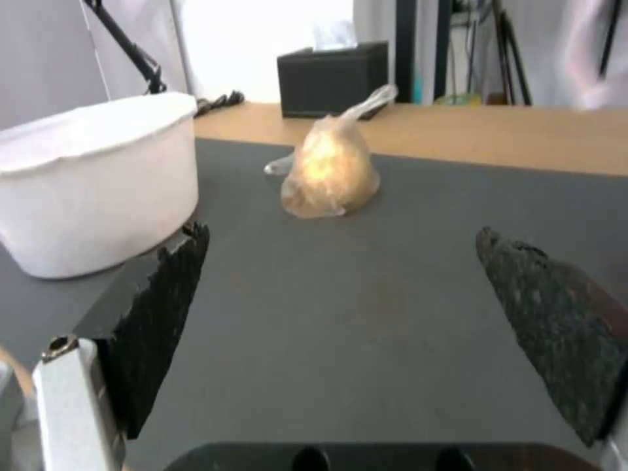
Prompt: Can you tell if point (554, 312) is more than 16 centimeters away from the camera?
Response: no

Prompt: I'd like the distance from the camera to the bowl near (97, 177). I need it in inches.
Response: ~10.7 inches

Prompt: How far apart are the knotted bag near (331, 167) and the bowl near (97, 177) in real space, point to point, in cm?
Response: ~21.7 centimeters

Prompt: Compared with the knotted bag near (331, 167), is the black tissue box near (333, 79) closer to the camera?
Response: no

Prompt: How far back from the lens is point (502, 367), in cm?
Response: ~20.2 centimeters

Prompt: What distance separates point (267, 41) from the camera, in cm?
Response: ~80.6 centimeters

